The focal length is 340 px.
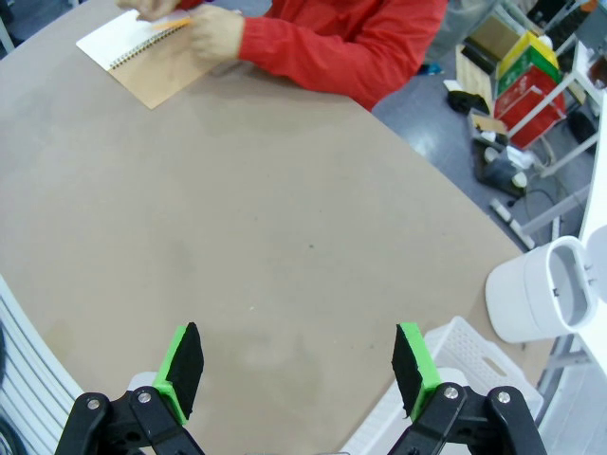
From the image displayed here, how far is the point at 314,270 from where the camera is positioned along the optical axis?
1.456 feet

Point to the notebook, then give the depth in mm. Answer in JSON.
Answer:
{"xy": [152, 61], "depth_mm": 509}

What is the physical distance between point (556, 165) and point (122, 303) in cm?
233.4

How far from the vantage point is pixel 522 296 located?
39.7cm

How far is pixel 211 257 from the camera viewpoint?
1.386 ft

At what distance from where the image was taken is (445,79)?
6.564 ft

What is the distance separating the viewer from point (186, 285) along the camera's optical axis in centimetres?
40.4

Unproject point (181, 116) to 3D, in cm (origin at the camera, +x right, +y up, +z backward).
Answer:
(-18.7, 18.3, -48.2)

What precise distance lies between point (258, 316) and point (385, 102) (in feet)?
5.531

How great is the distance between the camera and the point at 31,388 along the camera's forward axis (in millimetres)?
310

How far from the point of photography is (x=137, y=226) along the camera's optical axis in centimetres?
41.5

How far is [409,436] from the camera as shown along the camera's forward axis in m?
0.074

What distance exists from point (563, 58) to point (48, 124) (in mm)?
3474

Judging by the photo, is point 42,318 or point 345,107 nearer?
point 42,318

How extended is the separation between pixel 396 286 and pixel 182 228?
298 millimetres

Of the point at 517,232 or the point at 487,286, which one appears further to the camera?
the point at 517,232

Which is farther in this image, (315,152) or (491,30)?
(491,30)

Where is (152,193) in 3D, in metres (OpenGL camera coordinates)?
(-0.206, 0.056, -0.434)
